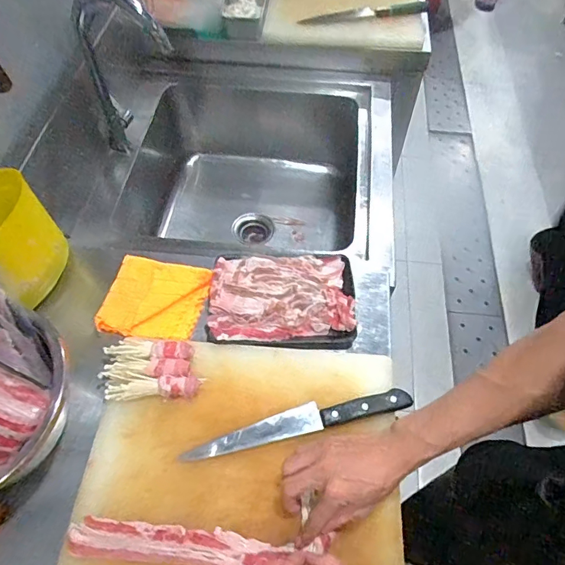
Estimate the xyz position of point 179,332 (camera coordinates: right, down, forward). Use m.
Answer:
(-0.157, 0.076, 0.678)

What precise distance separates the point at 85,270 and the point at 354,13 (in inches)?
34.61

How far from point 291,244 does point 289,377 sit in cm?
62.3

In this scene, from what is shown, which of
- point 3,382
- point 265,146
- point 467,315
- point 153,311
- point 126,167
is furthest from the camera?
point 467,315

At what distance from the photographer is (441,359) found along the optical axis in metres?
1.46

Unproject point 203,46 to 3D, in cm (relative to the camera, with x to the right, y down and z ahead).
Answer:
(-19.4, -57.6, 108.3)

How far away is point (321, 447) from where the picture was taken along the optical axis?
507 mm

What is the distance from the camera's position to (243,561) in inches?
19.94

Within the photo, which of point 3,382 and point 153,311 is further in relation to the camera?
point 153,311

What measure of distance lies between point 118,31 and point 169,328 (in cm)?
78.9

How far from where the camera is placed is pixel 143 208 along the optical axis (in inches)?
45.84

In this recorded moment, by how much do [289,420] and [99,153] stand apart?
28.83 inches

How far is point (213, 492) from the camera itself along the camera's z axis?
0.55 m

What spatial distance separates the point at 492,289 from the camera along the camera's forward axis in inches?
62.94

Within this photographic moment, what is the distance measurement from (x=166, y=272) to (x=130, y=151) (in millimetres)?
440

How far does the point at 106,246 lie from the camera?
847 millimetres

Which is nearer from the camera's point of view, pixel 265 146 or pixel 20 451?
pixel 20 451

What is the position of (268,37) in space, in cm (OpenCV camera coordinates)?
(-3.5, -60.0, 108.7)

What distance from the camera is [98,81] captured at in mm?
884

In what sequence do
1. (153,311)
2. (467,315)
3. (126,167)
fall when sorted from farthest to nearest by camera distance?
(467,315)
(126,167)
(153,311)

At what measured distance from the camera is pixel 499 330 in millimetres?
1505

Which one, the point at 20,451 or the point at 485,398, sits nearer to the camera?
the point at 485,398

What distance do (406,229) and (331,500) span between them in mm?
1333
